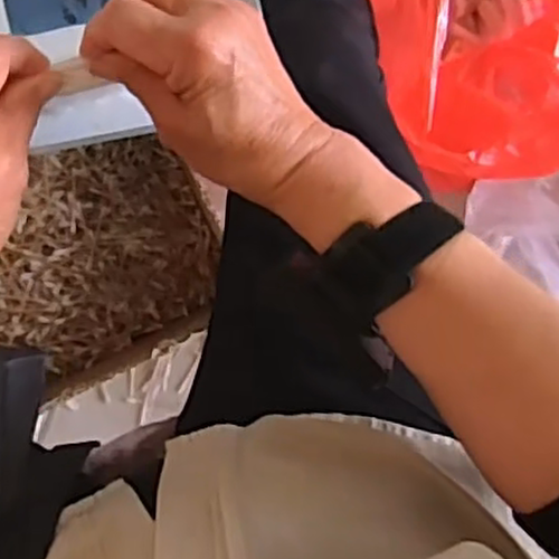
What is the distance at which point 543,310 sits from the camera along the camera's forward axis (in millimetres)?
325

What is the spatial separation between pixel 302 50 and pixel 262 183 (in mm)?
200

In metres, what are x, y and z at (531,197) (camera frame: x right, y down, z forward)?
(0.243, -0.083, 0.785)

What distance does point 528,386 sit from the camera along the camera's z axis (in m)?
0.312

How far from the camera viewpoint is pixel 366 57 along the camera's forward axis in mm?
570

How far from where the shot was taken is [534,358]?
1.030ft

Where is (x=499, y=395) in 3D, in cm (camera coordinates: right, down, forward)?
(8.3, 4.2, 32.1)

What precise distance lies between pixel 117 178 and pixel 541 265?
434 millimetres

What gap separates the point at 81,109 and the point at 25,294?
44.1 cm

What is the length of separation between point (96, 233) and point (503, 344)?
588 millimetres

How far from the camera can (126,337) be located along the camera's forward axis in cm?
85.1

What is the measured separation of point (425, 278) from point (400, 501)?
9.8 cm

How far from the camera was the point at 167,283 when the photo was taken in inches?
33.90

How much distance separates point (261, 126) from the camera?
0.338 meters

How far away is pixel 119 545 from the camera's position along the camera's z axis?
1.151ft

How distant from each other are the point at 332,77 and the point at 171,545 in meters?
0.311

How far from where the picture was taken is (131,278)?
84.2 centimetres

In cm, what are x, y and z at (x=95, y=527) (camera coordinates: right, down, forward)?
(-8.1, 10.5, 36.5)
